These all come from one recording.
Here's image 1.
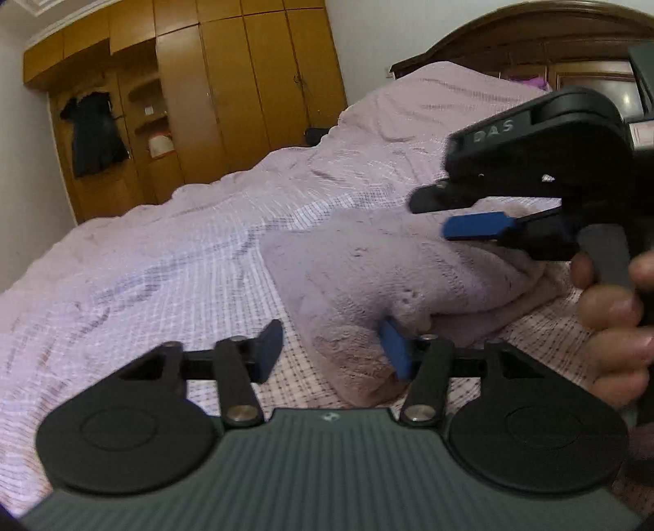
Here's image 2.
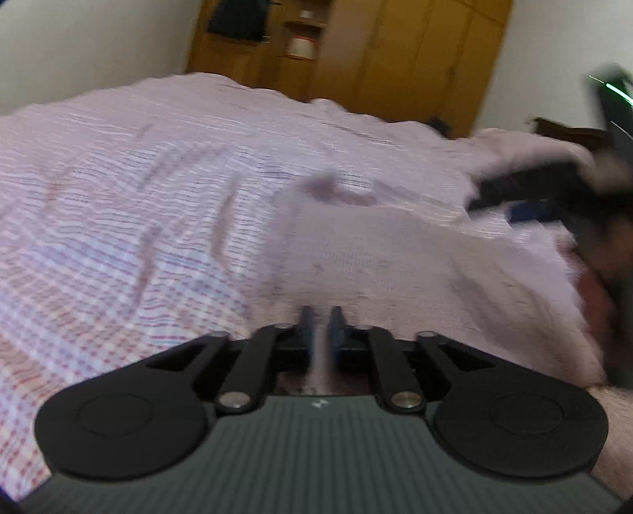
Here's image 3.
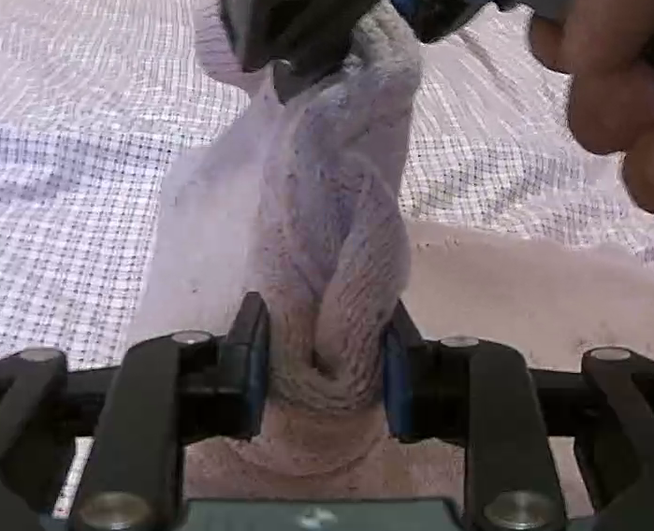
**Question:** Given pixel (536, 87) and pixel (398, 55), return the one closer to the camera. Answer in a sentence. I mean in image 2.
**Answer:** Pixel (536, 87) is the nearer one.

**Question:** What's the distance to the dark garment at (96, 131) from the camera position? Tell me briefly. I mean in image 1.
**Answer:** Approximately 233.1 centimeters.

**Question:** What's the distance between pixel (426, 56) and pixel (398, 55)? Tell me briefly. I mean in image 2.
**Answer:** 29.4 centimeters or so.

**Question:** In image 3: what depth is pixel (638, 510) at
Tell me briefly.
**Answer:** Depth: 6.2 centimeters.

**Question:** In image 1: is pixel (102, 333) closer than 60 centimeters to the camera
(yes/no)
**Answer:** Yes

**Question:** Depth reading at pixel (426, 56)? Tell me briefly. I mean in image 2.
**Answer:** 224.4 centimeters, roughly.

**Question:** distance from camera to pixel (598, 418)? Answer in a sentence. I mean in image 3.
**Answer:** It's roughly 9.1 centimeters from the lens.

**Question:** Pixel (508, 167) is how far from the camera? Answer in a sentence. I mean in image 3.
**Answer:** Pixel (508, 167) sits about 46.1 centimeters away.

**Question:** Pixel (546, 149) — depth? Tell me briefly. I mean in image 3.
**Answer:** 50.2 centimeters.

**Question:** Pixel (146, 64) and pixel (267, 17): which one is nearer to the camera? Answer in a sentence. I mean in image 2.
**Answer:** That would be pixel (146, 64).

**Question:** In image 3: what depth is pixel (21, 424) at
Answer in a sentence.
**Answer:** That's 7.9 centimeters.

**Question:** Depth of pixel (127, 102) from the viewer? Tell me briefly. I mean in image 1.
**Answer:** 244.0 centimeters.

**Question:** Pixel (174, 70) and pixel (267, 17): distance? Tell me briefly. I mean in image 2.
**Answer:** Close to 124.9 centimeters.

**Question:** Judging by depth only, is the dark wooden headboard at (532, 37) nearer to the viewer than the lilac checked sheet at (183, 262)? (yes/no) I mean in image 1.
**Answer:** No

